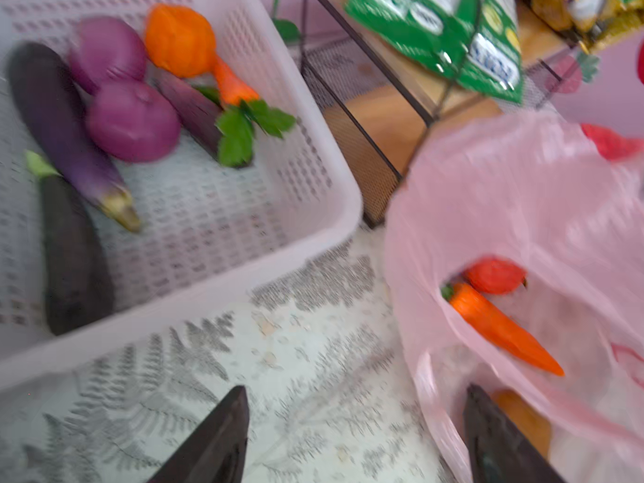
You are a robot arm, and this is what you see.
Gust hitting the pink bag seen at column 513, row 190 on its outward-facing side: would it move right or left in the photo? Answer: left
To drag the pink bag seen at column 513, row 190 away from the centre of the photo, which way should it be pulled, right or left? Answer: right
